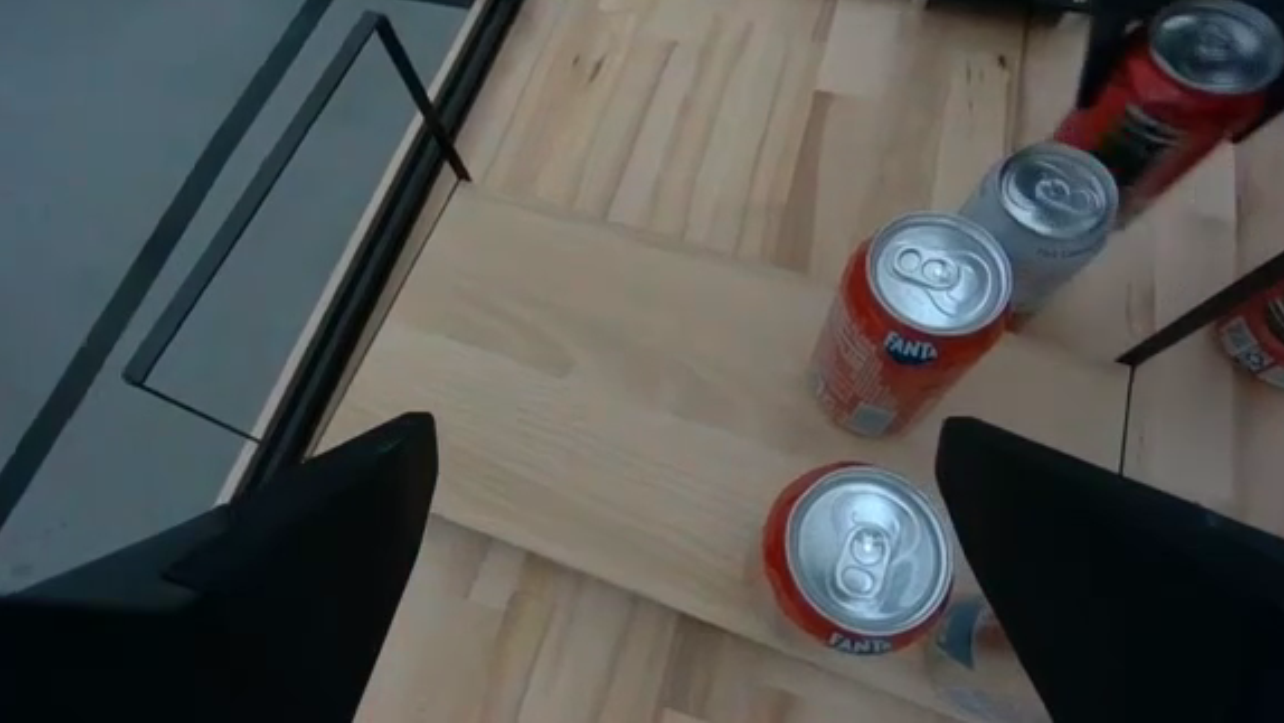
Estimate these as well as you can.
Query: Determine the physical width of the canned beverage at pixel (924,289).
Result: approximately 0.064 m
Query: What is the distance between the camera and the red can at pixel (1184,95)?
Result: approximately 0.310 m
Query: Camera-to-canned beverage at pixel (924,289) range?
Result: approximately 0.280 m
